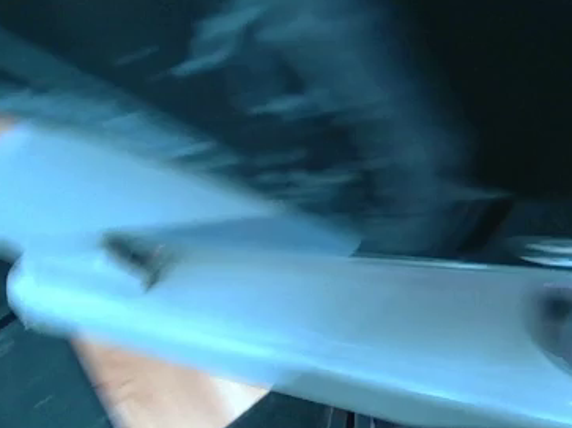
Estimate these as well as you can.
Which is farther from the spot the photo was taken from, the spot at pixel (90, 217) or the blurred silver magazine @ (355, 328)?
The spot at pixel (90, 217).
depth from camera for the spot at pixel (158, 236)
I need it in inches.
4.0 inches.
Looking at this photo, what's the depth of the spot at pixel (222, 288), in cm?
9.8 centimeters.
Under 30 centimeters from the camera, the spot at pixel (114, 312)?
Yes.
